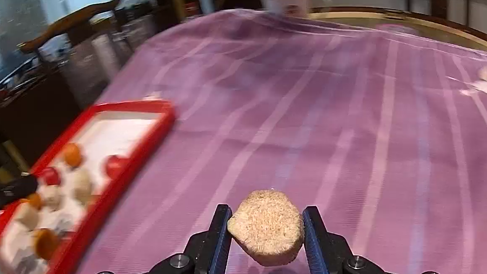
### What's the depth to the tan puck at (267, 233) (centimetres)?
Its depth is about 10.3 centimeters.

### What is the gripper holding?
A round tan object

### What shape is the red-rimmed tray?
Rectangular

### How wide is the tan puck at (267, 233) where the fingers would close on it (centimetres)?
Somewhere near 3.4 centimeters.

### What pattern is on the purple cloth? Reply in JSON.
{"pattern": "stripes"}

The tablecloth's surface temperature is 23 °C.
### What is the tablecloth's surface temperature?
The tablecloth's surface temperature is 23 °C.

